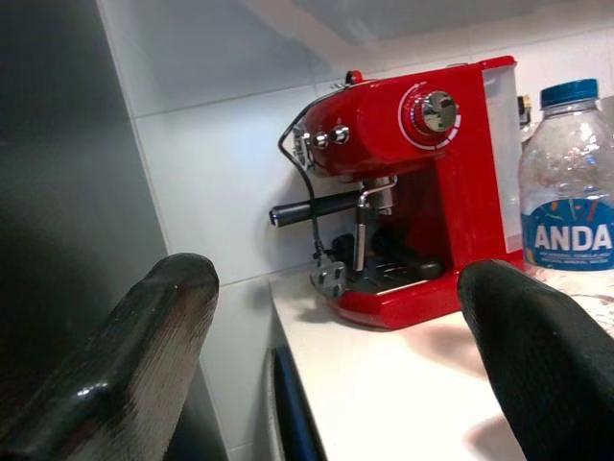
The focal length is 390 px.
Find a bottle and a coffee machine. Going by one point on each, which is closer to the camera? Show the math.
Bottle: at (566, 172), depth ≈ 23.3 cm
Coffee machine: at (425, 143), depth ≈ 42.5 cm
Comparison: 23.3 < 42.5
Closer to the camera: bottle
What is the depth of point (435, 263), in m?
0.469
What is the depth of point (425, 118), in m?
0.409
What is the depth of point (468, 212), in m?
0.448
